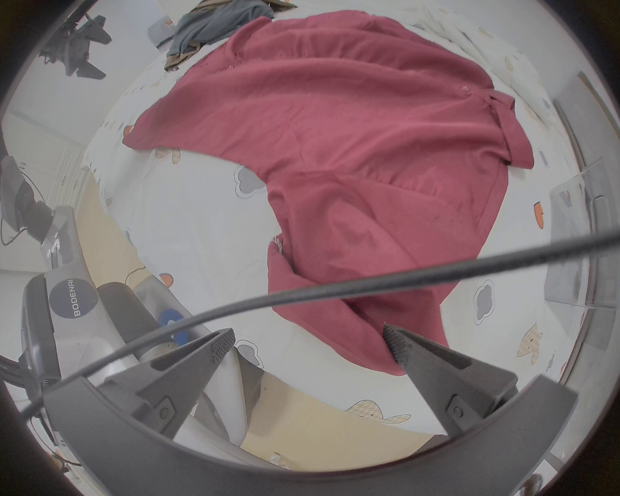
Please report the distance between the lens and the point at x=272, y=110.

6.3 inches

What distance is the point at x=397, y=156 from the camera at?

5.1 inches

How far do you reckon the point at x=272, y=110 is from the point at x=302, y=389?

12.3 inches

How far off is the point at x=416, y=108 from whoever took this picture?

5.2 inches

